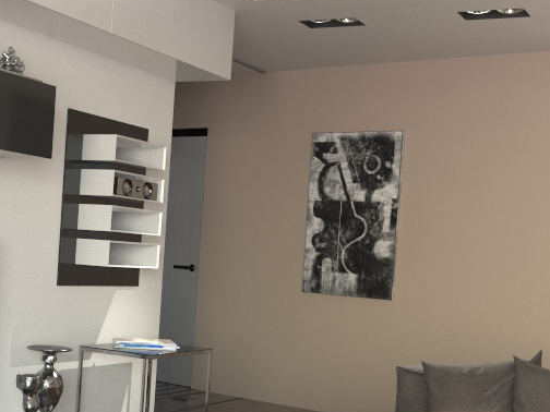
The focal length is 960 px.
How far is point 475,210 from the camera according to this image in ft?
20.6

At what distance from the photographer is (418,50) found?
6.33 meters

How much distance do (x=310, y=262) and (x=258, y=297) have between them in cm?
56

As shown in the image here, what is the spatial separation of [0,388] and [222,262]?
10.3 feet

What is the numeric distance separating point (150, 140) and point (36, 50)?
1.03 meters

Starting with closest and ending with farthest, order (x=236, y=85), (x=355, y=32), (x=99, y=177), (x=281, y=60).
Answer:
(x=99, y=177)
(x=355, y=32)
(x=281, y=60)
(x=236, y=85)

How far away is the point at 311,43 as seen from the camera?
6.33 m

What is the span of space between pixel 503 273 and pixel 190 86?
309cm

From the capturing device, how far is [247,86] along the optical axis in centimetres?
751

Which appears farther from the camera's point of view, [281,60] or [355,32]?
[281,60]

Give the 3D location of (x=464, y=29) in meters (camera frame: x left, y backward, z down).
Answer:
(-1.11, -5.72, -1.03)

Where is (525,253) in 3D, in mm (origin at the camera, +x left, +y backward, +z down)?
(-1581, -6047, 301)

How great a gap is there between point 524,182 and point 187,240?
9.50 feet

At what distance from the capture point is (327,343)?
22.5 ft

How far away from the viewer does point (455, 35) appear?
5.86 m

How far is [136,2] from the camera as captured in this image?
15.7 ft

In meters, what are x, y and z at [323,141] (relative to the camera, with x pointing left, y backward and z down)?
(-0.35, -7.01, -0.47)

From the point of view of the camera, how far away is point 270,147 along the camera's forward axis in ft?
24.1

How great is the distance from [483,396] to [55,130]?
256 cm

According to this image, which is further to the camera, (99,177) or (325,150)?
(325,150)

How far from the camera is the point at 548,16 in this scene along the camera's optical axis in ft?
17.4

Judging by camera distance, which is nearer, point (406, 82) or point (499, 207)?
point (499, 207)

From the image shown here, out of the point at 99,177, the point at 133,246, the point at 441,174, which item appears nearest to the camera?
the point at 99,177
